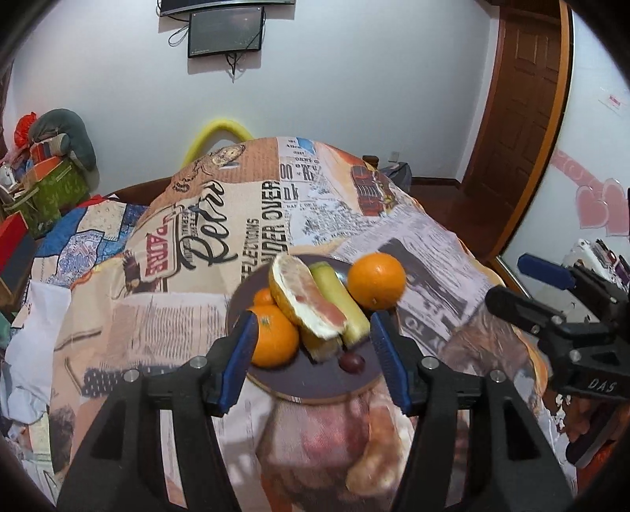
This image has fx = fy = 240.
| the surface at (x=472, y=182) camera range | 189.0 cm |
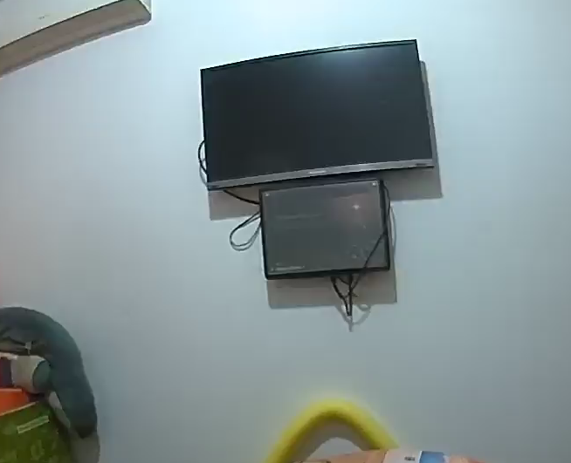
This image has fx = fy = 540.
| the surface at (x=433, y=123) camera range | 171.5 cm |
